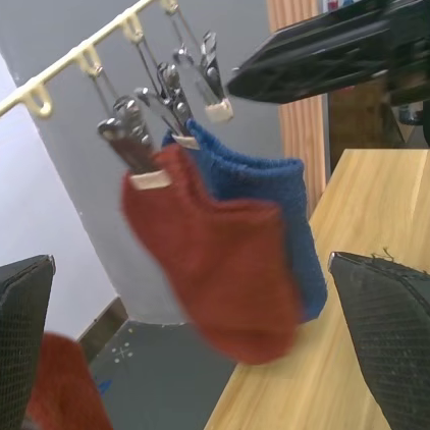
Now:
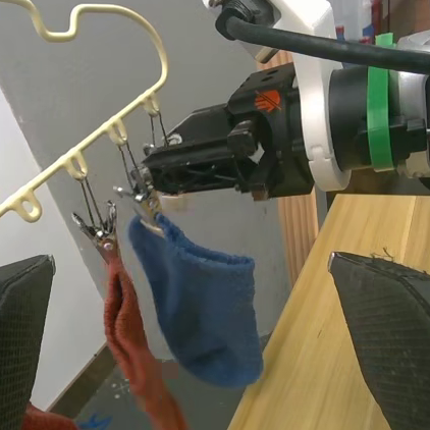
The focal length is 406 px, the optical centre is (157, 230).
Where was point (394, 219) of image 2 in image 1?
[405, 173]
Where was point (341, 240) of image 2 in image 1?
[349, 196]
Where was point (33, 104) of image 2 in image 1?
[29, 61]
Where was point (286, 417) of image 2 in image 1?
[294, 364]
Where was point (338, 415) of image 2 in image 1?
[347, 361]
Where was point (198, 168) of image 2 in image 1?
moved
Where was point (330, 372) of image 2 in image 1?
[338, 321]
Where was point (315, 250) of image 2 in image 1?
[322, 204]
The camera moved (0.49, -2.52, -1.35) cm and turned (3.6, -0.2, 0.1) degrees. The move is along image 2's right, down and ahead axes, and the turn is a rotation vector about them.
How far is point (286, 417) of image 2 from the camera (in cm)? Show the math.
Same point in image 1: (294, 364)
Lens distortion: small
Without the rotation = (294, 364) rotated by (-3.6, 0.2, -0.1) degrees = (299, 393)
Shift in y = 393 - 417 = -24 px
Pixels from centre = 393 - 230 = 163 px
Depth = (focal length * move down - pixels from centre * move ahead) / shift = (406 * (-2.52) - 163 * (-1.35)) / (-24) = (-1023.12 - (-220.05)) / (-24) = -803.07 / (-24) = 33.5 cm
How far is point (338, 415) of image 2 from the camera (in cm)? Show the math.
Same point in image 1: (347, 361)
Lens distortion: small
Without the rotation = (347, 361) rotated by (-3.6, 0.2, -0.1) degrees = (353, 390)
Shift in y = 390 - 415 = -25 px
Pixels from centre = 390 - 230 = 160 px
Depth = (focal length * move down - pixels from centre * move ahead) / shift = (406 * (-2.52) - 160 * (-1.35)) / (-25) = (-1023.12 - (-216)) / (-25) = -807.12 / (-25) = 32.3 cm
